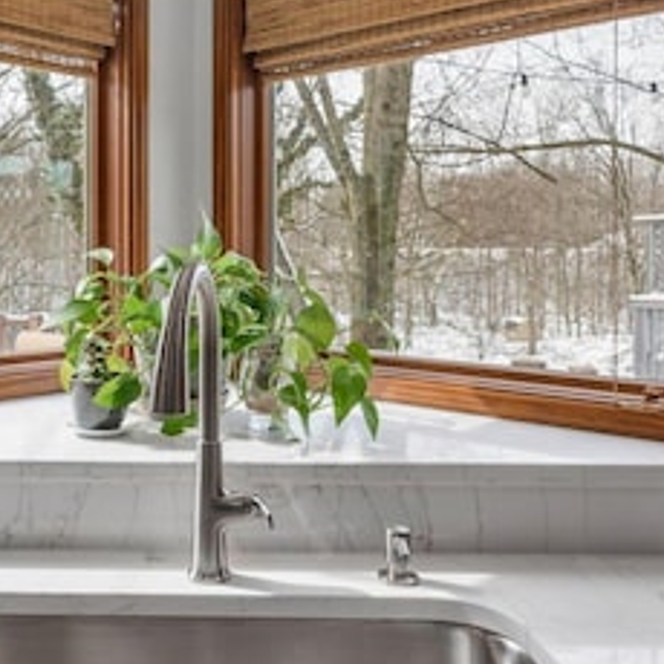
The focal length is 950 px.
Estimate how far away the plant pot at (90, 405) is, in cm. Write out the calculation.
Endpoints: (97, 380), (97, 435)
Physical span: about 9.3 cm
Apparent span = 435 - 380 = 55 px
Depth = focal length * physical span / apparent span = 950 * 9.3 / 55 = 160.6 cm
